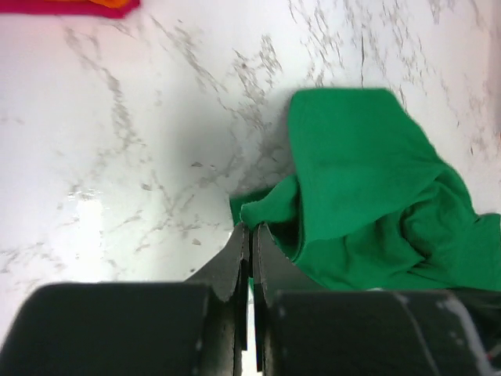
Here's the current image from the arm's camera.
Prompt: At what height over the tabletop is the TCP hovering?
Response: I'd estimate 22.4 centimeters.

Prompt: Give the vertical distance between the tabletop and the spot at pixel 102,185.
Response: It's 0.0 centimeters up.

